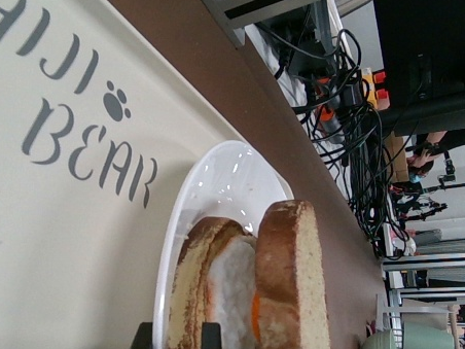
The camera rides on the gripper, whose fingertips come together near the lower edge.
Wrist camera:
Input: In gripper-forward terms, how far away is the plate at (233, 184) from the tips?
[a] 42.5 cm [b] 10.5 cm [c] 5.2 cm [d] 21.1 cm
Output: b
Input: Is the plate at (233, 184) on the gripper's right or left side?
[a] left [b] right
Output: b
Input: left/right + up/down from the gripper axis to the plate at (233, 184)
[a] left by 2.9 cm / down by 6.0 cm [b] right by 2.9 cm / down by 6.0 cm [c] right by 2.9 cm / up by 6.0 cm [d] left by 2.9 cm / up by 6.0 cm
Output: c
